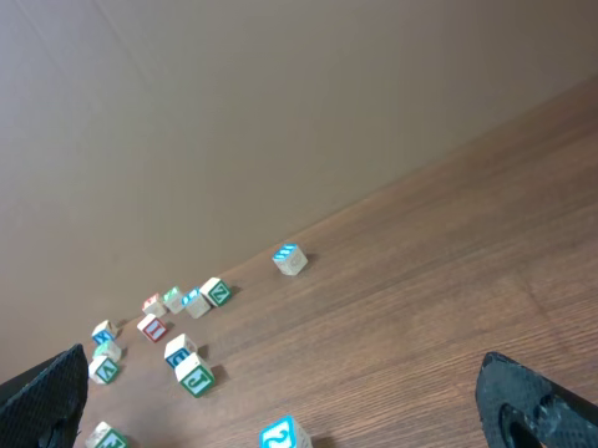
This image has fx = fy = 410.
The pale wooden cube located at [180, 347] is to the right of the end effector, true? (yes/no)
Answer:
No.
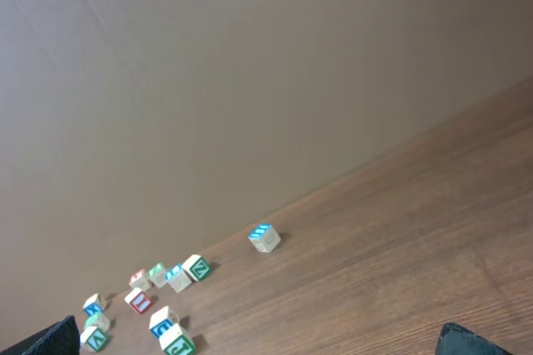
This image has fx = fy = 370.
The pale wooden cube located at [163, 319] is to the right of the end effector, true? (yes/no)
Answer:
No.
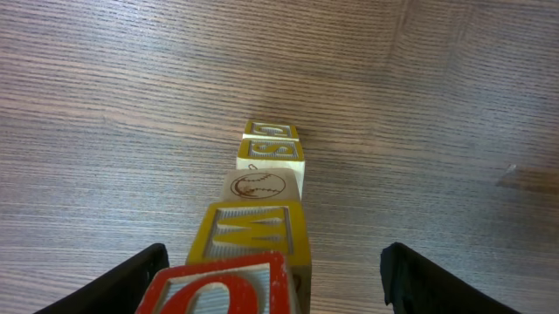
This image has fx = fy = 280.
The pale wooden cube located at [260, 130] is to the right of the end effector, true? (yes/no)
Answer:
No.
